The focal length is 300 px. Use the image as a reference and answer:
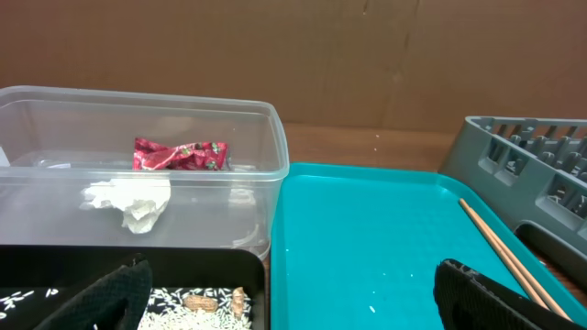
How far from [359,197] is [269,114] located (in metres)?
0.170

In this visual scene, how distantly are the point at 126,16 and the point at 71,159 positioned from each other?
25.9 cm

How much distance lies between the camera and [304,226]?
353 mm

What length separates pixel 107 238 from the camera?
0.859 ft

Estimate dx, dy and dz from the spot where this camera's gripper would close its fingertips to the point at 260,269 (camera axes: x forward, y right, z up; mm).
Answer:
(154, -27, -53)

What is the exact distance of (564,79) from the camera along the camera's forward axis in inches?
25.09

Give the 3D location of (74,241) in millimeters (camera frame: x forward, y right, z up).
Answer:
(258, -192, -66)

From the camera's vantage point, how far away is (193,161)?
1.190 ft

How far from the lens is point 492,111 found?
2.158ft

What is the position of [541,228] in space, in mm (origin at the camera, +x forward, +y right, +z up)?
(359, 302, -76)

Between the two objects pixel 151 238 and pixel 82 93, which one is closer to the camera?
pixel 151 238

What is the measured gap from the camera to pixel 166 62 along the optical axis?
1.756ft

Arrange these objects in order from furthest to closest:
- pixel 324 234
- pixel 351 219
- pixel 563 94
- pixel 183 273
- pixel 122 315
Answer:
pixel 563 94
pixel 351 219
pixel 324 234
pixel 183 273
pixel 122 315

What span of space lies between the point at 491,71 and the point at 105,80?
757 mm

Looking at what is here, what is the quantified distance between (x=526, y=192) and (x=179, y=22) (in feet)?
1.904

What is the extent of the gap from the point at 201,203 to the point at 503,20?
2.120ft

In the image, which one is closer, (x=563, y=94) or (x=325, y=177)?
(x=325, y=177)

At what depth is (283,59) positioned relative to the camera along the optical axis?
553mm

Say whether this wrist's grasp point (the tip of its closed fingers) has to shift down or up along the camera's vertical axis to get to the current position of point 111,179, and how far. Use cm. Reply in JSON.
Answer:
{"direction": "up", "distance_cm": 2.4}

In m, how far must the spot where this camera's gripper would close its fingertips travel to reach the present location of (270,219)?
0.196

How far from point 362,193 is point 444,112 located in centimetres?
35.5

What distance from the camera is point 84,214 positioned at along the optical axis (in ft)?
0.802

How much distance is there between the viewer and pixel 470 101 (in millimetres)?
640

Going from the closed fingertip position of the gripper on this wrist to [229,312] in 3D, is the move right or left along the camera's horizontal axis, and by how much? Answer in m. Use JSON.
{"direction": "left", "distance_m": 0.052}

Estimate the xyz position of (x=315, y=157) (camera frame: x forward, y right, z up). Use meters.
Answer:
(0.510, 0.036, 0.015)

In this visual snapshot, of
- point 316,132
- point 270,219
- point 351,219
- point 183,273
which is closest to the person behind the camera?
point 183,273
